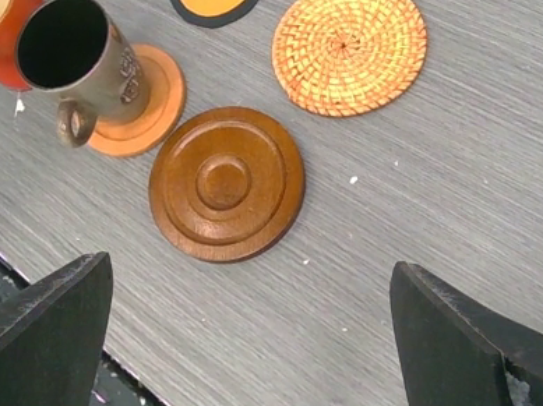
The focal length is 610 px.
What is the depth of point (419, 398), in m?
0.124
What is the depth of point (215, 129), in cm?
42.2
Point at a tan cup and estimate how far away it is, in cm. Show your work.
Location: (74, 56)
Opposite edges: (43, 5), (112, 121)
Size in pixels = sqrt((112 - 43)^2 + (121 - 5)^2) = 135 px
Real size: about 8.5 cm
Depth = focal length * real size / size in pixels = 610 * 8.5 / 135 = 38.4 cm
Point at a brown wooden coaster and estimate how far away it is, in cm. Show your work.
Location: (226, 172)
Opposite edges: (150, 184), (305, 184)
Size in pixels = 305 - 150 = 155 px
Real size: about 11.0 cm
Depth = focal length * real size / size in pixels = 610 * 11.0 / 155 = 43.3 cm
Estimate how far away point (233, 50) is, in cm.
44.8
